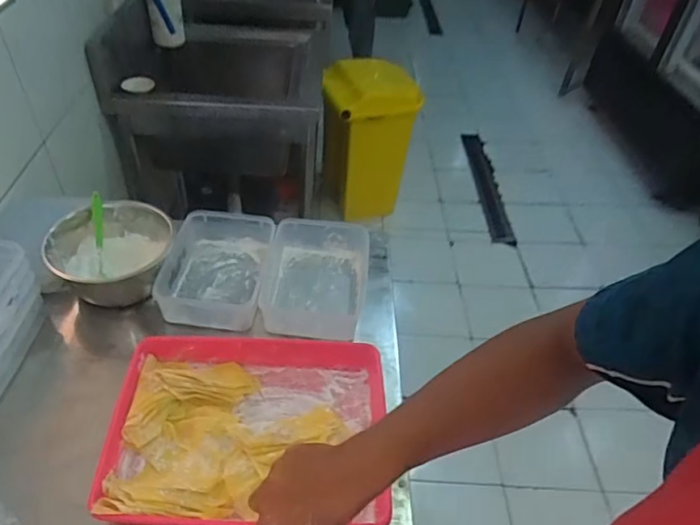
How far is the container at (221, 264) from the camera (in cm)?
91.4
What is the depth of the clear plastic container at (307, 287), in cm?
90.3
